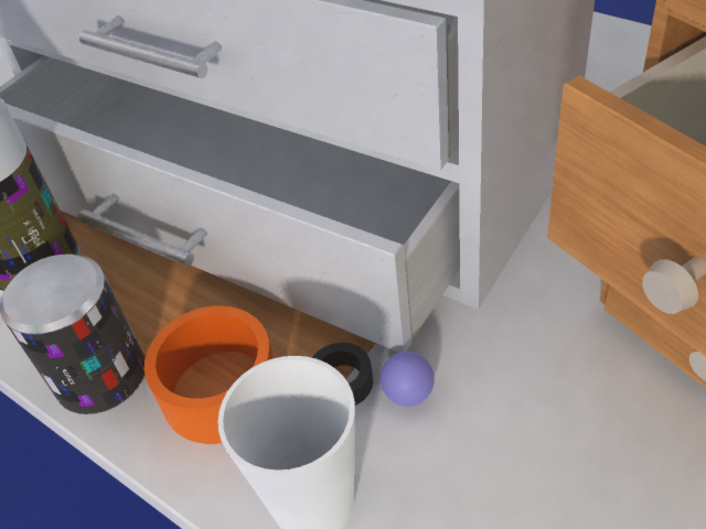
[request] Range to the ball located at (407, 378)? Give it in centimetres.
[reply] From the lens, the ball located at (407, 378) is about 56.9 cm away.
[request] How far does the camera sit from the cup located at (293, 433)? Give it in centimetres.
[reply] The camera is separated from the cup located at (293, 433) by 54.0 cm.
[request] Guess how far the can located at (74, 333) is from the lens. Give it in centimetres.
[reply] The camera is separated from the can located at (74, 333) by 55.0 cm.
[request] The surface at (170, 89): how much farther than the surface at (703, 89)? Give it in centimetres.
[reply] Seen from the camera, the surface at (170, 89) lies further off than the surface at (703, 89) by about 17.8 cm.
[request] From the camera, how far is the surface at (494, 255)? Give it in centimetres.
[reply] The distance between the camera and the surface at (494, 255) comes out to 64.0 cm.
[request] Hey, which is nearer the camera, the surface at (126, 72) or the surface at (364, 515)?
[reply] For the surface at (126, 72) versus the surface at (364, 515), closer to the camera is the surface at (364, 515).
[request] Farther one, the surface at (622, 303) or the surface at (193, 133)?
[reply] Between the surface at (622, 303) and the surface at (193, 133), the one lying at greater depth is the surface at (193, 133).
